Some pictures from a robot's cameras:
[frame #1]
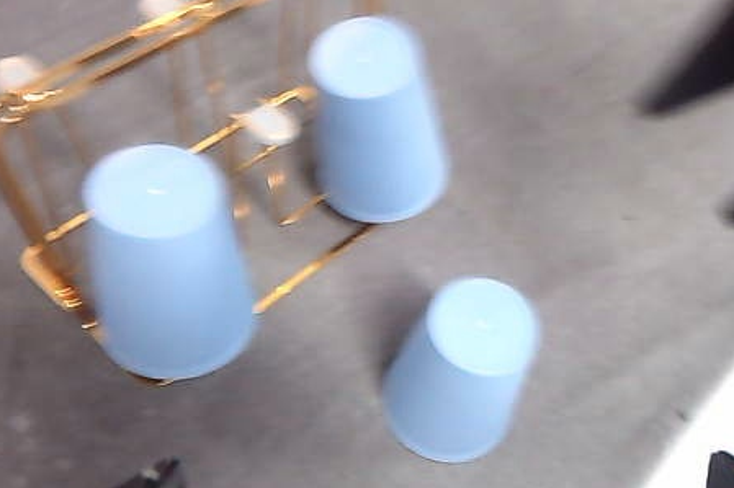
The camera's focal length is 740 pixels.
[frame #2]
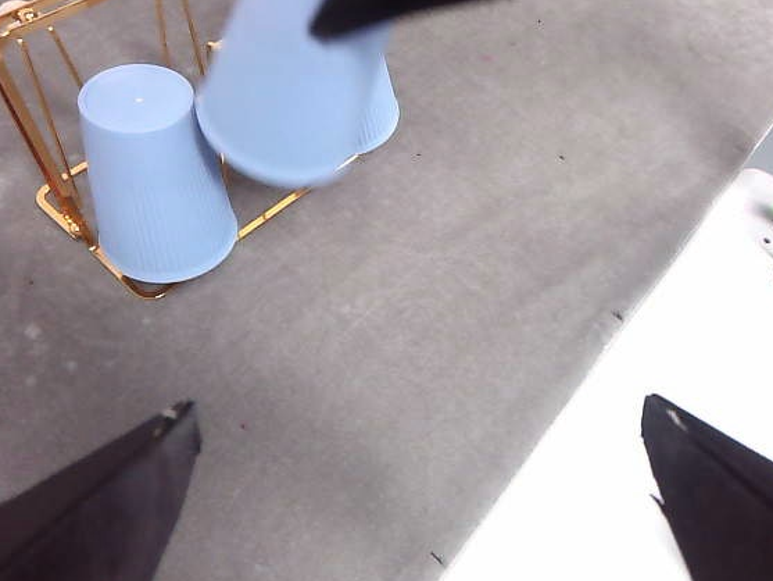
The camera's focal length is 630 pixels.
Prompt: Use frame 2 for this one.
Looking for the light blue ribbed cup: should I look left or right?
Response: left

